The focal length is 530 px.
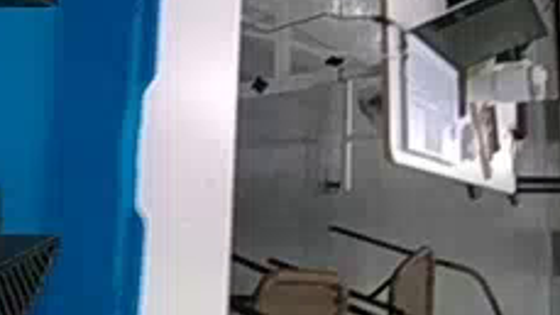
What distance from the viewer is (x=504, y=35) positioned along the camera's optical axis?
1.210 m

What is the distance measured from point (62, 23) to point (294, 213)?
1737 millimetres

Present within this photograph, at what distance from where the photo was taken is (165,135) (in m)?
0.437

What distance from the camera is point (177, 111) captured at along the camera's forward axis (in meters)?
0.450

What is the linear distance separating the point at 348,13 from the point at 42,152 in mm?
2414

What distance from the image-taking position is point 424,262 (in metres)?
1.916

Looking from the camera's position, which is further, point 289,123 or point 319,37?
point 319,37

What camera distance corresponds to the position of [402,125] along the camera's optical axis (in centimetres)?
105.1

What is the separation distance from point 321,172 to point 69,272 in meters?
1.939

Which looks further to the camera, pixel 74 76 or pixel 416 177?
pixel 416 177

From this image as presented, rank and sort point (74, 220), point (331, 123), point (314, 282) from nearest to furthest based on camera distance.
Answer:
point (74, 220), point (314, 282), point (331, 123)

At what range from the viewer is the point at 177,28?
1.482 ft

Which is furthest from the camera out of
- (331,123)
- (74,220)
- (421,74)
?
(331,123)

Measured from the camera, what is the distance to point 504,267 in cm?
533.6

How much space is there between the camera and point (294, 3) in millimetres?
2153

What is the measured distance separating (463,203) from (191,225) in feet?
12.706

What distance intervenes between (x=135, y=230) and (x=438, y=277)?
3.805 meters

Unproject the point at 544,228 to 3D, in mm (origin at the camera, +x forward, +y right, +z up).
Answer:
(7488, 3523, -937)

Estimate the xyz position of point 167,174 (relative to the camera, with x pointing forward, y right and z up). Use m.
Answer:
(0.438, -0.094, -0.014)

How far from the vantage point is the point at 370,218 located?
2.635 m

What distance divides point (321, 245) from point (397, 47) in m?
1.298

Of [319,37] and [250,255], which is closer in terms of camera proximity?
[250,255]

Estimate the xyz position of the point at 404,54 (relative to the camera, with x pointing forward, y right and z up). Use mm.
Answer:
(1066, 246, 206)
